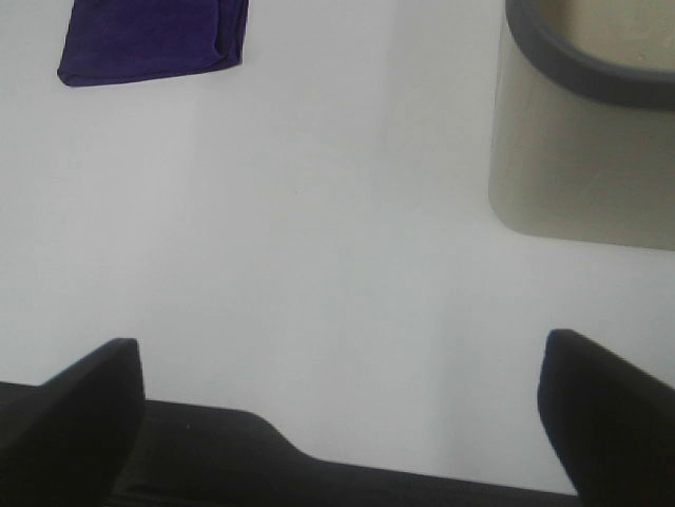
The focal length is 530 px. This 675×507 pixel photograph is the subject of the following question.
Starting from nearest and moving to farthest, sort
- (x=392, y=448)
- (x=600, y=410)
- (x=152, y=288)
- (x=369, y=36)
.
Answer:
(x=600, y=410), (x=392, y=448), (x=152, y=288), (x=369, y=36)

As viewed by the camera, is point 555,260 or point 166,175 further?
point 166,175

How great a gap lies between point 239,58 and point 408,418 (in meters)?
0.331

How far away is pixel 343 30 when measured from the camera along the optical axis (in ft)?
1.534

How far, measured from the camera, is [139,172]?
1.477ft

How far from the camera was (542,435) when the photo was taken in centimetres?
35.0

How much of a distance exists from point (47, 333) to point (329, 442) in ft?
0.773

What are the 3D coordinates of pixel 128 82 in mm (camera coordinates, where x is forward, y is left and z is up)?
(481, 189, 138)

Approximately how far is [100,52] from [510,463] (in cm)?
47.5

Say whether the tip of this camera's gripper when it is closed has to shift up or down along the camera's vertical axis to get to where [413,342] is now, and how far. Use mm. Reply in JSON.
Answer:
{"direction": "down", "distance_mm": 45}

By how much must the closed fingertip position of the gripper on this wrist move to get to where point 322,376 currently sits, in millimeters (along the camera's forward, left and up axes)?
(258, 11, -70)

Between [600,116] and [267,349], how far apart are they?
269mm

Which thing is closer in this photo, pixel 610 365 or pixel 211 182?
pixel 610 365

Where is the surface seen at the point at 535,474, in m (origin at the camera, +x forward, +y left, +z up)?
(0.344, -0.127, -0.154)

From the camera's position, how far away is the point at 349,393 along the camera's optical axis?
37.3 cm

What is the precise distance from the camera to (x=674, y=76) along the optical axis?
18.8 cm

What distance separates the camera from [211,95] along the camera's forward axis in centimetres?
46.5

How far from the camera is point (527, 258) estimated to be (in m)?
0.384

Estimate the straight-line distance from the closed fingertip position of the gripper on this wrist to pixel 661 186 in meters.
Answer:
0.227

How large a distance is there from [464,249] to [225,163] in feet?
0.681

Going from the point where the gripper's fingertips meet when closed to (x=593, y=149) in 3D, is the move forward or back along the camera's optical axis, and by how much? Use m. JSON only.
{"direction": "forward", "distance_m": 0.124}

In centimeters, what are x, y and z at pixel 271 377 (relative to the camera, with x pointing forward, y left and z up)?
(38.3, 4.8, -10.3)

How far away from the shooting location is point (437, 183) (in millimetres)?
411

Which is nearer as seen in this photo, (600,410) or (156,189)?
(600,410)

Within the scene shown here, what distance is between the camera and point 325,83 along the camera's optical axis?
0.452 m

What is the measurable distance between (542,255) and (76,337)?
35.7 centimetres

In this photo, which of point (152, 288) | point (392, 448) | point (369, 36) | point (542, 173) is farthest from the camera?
point (369, 36)
